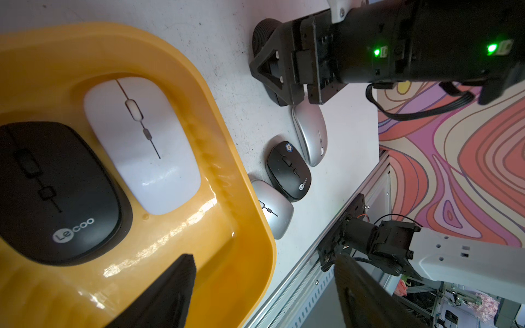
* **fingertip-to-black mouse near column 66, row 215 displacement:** 12.4cm left, 0.7cm up, 2.7cm forward
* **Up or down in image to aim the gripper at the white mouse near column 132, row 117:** up
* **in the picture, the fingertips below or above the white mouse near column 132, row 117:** below
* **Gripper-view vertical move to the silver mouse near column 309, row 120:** up
